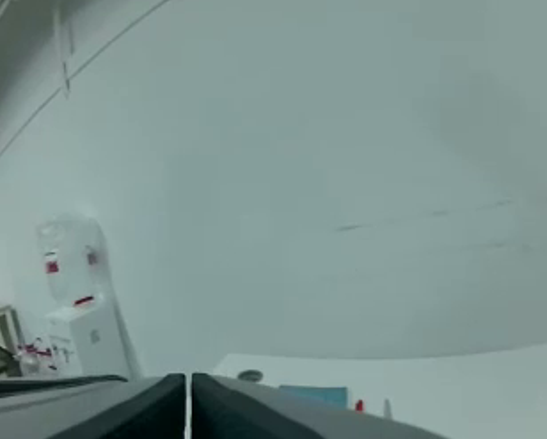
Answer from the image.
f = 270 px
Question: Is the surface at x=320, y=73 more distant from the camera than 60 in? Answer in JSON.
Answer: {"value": false}

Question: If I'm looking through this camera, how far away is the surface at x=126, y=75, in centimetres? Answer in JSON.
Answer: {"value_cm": 103.6}

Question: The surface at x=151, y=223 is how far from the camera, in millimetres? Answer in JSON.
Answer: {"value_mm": 1064}

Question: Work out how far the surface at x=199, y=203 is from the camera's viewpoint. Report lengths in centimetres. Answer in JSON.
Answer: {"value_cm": 99.0}

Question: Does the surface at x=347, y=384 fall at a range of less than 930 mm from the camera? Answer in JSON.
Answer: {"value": true}

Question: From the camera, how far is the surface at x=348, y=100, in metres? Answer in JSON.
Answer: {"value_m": 0.816}

